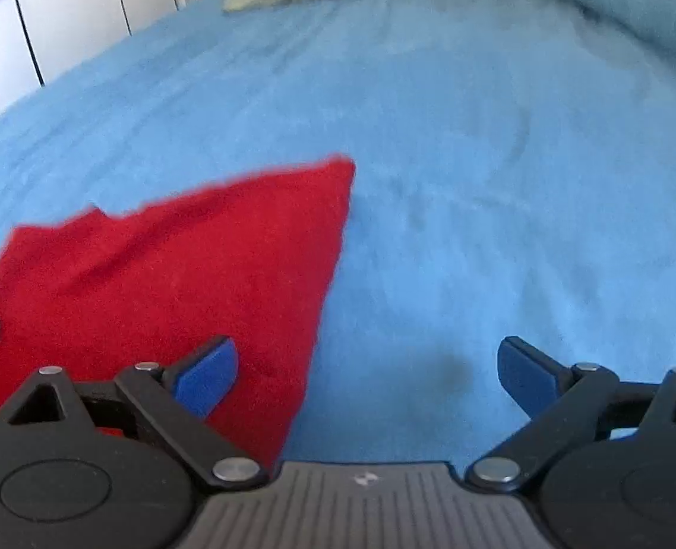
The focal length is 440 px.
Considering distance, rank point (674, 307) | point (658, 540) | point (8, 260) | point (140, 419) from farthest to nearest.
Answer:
point (8, 260) → point (674, 307) → point (140, 419) → point (658, 540)

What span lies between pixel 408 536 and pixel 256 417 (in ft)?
0.338

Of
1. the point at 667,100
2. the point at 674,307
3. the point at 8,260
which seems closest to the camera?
the point at 674,307

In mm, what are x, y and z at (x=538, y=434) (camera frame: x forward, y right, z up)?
(66, 33, -28)

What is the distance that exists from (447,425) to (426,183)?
0.576 ft

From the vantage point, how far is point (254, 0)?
3.367 feet

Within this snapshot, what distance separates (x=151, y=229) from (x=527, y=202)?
0.699 ft

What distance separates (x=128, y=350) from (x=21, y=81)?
1.201 m

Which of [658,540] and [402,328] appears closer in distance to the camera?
[658,540]

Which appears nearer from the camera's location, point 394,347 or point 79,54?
point 394,347

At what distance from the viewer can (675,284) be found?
17.1 cm

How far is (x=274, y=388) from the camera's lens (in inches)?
6.17

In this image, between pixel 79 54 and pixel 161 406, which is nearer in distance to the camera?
pixel 161 406

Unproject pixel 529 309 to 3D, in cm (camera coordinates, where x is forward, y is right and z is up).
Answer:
(18.3, 8.5, -1.6)

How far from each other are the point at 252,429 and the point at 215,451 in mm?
77

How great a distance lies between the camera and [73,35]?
41.43 inches

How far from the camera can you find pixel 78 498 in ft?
0.160

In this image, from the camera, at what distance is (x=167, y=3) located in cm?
146.7

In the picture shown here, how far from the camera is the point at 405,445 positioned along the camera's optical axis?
14.6 cm

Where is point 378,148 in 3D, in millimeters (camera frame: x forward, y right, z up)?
(332, 31, 97)

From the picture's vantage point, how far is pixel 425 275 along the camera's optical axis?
21.4cm

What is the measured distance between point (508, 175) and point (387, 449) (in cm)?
20.3

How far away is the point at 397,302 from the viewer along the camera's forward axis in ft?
0.664
